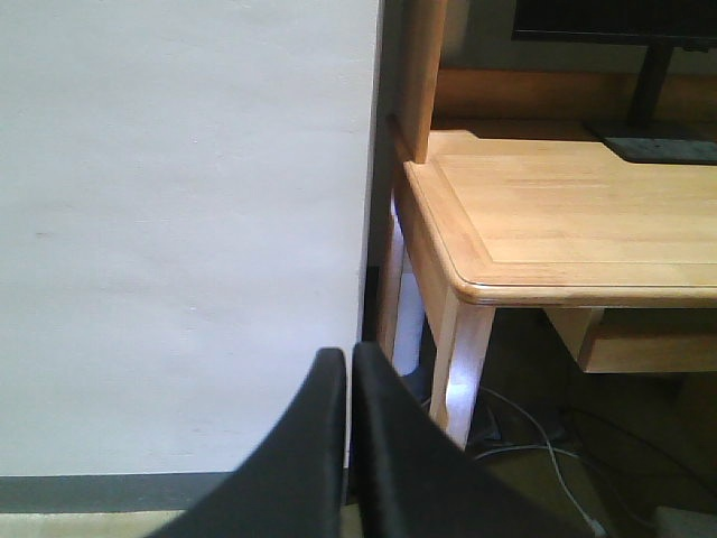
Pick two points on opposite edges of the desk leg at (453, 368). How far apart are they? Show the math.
Real size: about 5.1 cm
Edge pixels: (434, 364), (479, 374)
Size in pixels = sqrt((479 - 434)^2 + (374 - 364)^2) = 46 px
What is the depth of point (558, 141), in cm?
86.0
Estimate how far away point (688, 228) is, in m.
0.62
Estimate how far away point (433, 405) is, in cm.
65.3
